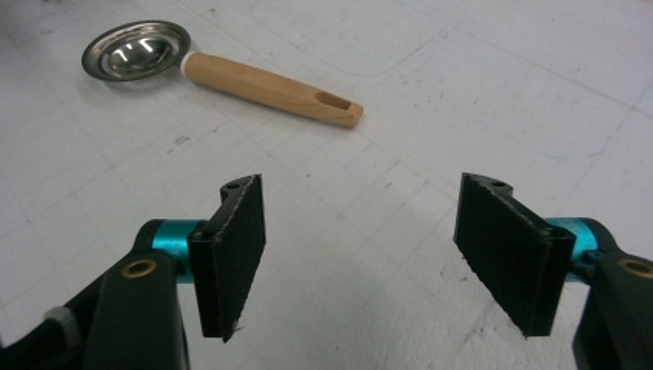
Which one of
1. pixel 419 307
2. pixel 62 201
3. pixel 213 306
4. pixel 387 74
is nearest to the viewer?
pixel 213 306

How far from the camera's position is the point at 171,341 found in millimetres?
48

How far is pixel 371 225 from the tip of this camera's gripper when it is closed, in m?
0.062

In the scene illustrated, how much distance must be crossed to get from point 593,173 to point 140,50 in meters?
0.308

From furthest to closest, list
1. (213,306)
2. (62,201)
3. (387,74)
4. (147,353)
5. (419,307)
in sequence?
1. (387,74)
2. (62,201)
3. (419,307)
4. (213,306)
5. (147,353)

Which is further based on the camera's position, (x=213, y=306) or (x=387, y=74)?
(x=387, y=74)

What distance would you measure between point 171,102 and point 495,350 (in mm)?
230

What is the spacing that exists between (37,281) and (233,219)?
0.146 m

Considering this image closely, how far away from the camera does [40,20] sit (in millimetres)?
285

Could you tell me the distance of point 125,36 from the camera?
0.247 metres

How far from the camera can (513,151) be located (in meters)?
0.194

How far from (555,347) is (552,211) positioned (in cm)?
6.8

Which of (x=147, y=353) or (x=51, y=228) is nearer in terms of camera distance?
(x=147, y=353)

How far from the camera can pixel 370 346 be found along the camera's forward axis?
14.1 cm

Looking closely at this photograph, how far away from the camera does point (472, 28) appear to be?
0.257m

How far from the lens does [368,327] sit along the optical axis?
145 mm

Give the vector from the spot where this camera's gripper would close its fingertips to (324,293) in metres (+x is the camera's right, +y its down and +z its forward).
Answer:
(-0.009, 0.041, 0.041)

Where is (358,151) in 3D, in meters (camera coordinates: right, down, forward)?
(0.019, -0.020, 0.196)

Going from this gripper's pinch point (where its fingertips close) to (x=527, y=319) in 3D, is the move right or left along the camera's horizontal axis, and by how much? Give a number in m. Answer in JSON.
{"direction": "right", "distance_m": 0.036}

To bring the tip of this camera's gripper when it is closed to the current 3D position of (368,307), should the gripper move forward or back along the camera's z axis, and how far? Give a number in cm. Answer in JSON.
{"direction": "forward", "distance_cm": 3.7}

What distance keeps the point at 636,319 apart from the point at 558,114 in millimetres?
196

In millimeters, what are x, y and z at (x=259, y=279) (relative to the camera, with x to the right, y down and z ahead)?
(-31, 44, 157)

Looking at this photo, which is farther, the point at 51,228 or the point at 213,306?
the point at 51,228

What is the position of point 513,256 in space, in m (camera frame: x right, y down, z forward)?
(0.044, 0.017, 0.078)

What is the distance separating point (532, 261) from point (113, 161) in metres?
0.214

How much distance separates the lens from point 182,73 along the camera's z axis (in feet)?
0.721

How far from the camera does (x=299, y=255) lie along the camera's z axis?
0.536 ft
